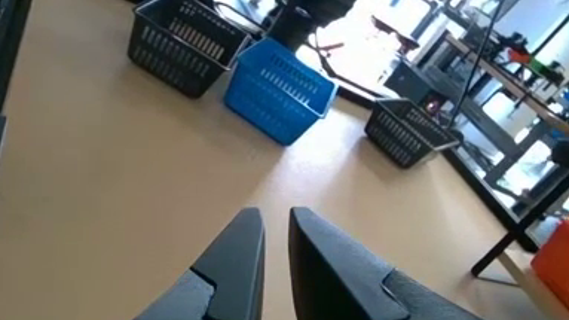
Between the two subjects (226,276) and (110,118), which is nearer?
(226,276)

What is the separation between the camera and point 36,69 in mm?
377

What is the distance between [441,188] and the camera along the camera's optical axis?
744 millimetres

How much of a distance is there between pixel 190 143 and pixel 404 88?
11.563 ft

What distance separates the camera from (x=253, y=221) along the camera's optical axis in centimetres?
9.7

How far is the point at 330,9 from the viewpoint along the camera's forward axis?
699 millimetres

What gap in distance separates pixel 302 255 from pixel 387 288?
0.024m

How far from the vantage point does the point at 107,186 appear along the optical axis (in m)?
0.322

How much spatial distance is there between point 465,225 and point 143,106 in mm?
468

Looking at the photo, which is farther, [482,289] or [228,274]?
[482,289]

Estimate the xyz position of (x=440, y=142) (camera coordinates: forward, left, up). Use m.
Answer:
(0.802, -0.247, 0.029)

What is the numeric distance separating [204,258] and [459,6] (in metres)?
4.610

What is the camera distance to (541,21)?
389.3 centimetres

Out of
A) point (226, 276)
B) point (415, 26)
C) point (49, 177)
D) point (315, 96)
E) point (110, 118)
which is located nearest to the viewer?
point (226, 276)

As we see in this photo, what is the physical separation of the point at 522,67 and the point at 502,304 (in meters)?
3.755

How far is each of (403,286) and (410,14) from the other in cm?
464.2

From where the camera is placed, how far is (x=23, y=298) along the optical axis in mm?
225

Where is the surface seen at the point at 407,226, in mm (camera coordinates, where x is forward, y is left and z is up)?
(564, -138, -76)

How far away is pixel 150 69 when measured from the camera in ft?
1.575

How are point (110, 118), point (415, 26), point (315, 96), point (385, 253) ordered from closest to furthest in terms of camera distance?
point (110, 118)
point (385, 253)
point (315, 96)
point (415, 26)

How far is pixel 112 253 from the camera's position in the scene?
28.0cm

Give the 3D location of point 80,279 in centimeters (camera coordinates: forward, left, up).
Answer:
(25.4, 11.0, -6.4)

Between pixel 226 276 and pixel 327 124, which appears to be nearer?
pixel 226 276
